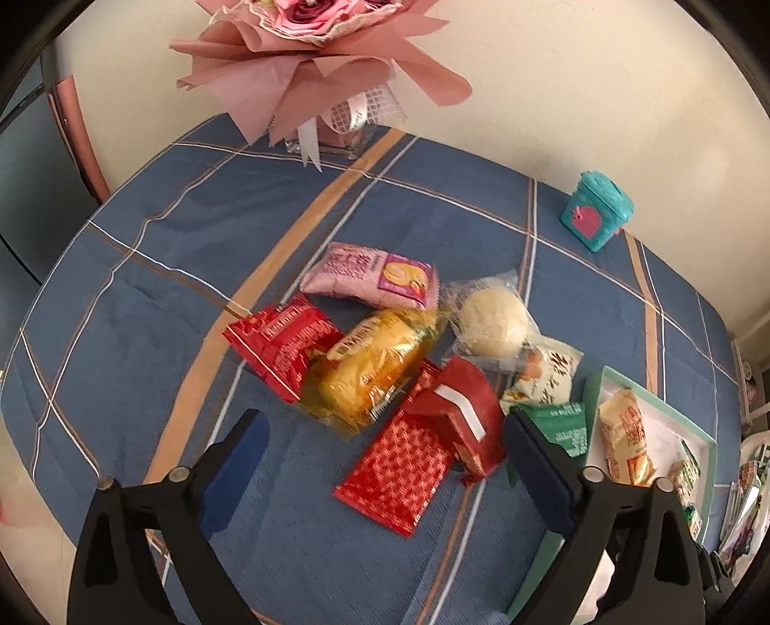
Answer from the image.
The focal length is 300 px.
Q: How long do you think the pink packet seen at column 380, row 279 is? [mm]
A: I'd put the pink packet seen at column 380, row 279 at 100 millimeters.
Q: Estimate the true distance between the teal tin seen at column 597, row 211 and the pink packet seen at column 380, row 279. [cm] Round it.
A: roughly 30 centimeters
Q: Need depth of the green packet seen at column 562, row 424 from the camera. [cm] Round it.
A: Approximately 17 centimeters.
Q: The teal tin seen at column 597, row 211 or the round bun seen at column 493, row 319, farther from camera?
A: The teal tin is the more distant one.
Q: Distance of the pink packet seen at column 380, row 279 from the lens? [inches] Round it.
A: Roughly 8 inches.
